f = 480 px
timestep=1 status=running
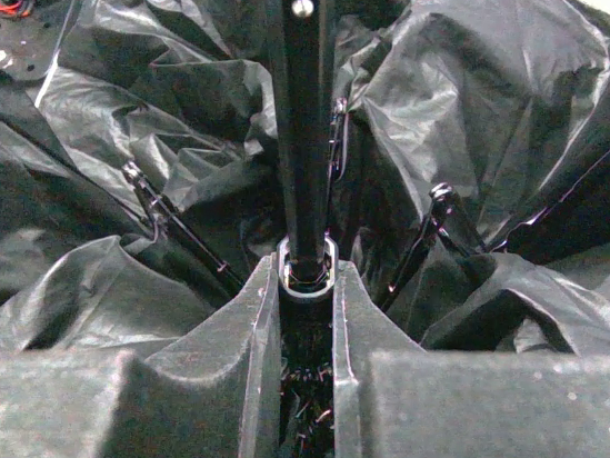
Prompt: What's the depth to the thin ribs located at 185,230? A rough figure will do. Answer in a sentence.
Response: The camera's distance to the thin ribs located at 185,230 comes out to 227 millimeters.

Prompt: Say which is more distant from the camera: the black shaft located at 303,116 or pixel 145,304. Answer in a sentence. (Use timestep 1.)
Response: Looking at the black shaft located at 303,116 and pixel 145,304, the one further back is pixel 145,304.

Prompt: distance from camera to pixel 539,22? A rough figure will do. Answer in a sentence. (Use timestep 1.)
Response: The estimated depth of pixel 539,22 from the camera is 254 millimeters.

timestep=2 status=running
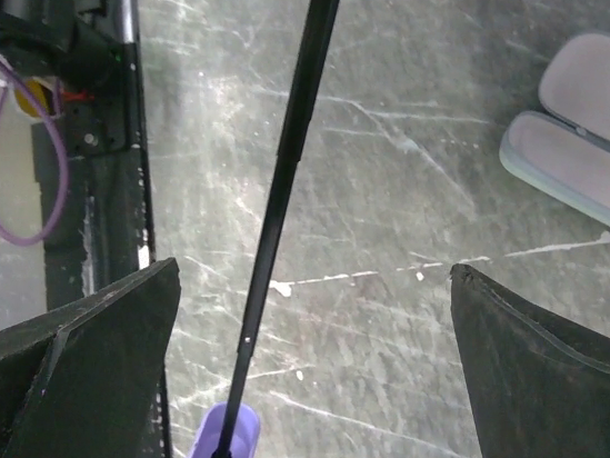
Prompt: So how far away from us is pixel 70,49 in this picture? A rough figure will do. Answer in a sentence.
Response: From the lens, pixel 70,49 is about 436 millimeters away.

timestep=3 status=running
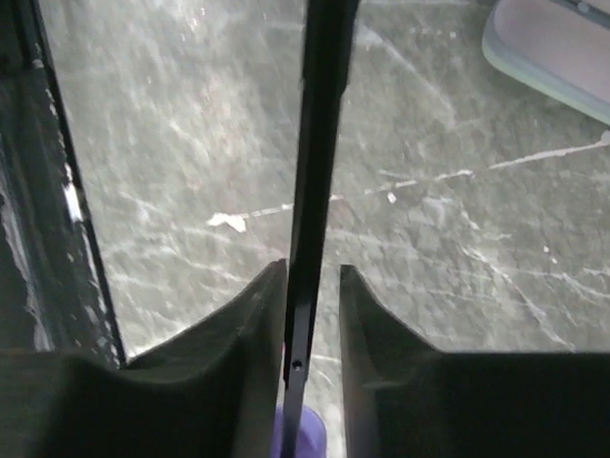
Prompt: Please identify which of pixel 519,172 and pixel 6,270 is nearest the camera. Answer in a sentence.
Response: Comparing how far pixel 519,172 and pixel 6,270 are from the camera, the nearer is pixel 519,172.

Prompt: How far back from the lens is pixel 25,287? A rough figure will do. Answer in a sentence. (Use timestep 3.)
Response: Relative to the camera, pixel 25,287 sits at a depth of 442 millimeters.

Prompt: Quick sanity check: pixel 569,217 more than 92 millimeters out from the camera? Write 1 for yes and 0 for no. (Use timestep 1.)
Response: 1

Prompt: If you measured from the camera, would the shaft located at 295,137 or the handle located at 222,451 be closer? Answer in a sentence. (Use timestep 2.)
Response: Out of the shaft located at 295,137 and the handle located at 222,451, closest to the camera is the shaft.

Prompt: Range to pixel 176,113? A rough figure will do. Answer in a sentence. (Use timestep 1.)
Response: The range from the camera to pixel 176,113 is 323 millimeters.

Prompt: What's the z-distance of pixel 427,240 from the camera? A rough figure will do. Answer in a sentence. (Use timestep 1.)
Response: The depth at pixel 427,240 is 195 millimeters.

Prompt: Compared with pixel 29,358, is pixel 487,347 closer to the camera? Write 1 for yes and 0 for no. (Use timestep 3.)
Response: 0

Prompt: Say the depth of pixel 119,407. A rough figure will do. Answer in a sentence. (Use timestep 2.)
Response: The camera sees pixel 119,407 at a depth of 112 millimeters.

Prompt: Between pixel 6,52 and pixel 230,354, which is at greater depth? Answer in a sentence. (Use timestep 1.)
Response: From the camera's viewpoint, the farther of pixel 6,52 and pixel 230,354 is pixel 6,52.

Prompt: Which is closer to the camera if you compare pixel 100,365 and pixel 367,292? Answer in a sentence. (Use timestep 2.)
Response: Measured from the camera, the closer of pixel 100,365 and pixel 367,292 is pixel 100,365.

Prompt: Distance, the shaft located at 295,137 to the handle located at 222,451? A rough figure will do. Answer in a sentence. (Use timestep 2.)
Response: In the real scene, the shaft located at 295,137 and the handle located at 222,451 are separated by 143 millimeters, point to point.

